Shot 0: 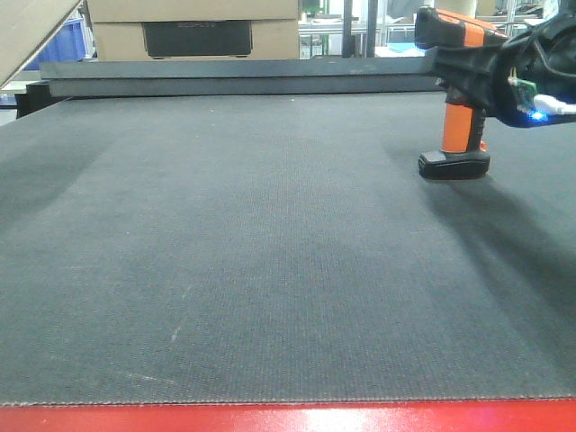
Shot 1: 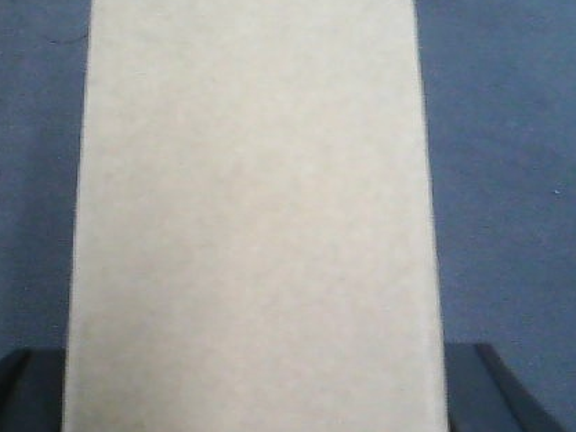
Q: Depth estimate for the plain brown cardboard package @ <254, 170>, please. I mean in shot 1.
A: 9.0 centimetres
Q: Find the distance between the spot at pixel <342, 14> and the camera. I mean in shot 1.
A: 9.8 centimetres
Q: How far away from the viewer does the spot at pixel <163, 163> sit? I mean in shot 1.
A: 9.0 centimetres
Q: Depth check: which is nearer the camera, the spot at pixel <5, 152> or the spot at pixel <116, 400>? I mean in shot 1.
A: the spot at pixel <116, 400>
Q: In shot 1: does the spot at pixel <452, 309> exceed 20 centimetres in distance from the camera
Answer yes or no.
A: yes
